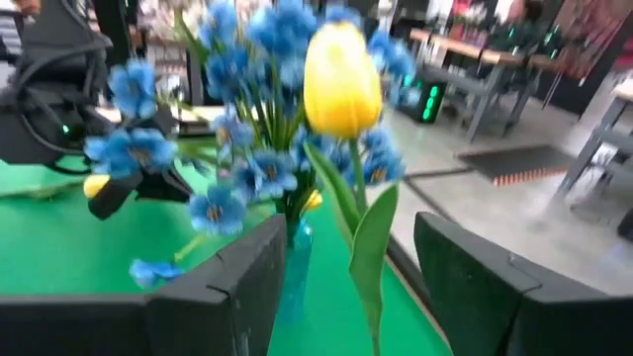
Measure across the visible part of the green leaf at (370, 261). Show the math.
Physical span ≈ 1.5 cm
Edges: (351, 259), (382, 263)
Span in the image = √((382 − 351)² + (263 − 259)²) = 31 px
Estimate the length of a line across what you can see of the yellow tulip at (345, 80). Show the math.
Physical span ≈ 3.3 cm
Edges: (305, 80), (379, 80)
Span in the image = 379 − 305 = 74 px
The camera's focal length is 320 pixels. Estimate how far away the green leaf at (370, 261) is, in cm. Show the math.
Distance = focal length × physical span / span in the image = 320 × 1.5 / 31 = 15.5 cm
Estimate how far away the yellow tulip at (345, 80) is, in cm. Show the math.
Distance = focal length × physical span / span in the image = 320 × 3.3 / 74 = 14.3 cm
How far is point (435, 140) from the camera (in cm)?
308.0
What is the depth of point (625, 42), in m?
3.574
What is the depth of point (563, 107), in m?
4.134
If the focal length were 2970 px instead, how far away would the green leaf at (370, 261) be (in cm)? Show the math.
Distance = focal length × physical span / span in the image = 2970 × 1.5 / 31 = 143.7 cm
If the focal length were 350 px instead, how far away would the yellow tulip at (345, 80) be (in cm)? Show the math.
Distance = focal length × physical span / span in the image = 350 × 3.3 / 74 = 15.6 cm
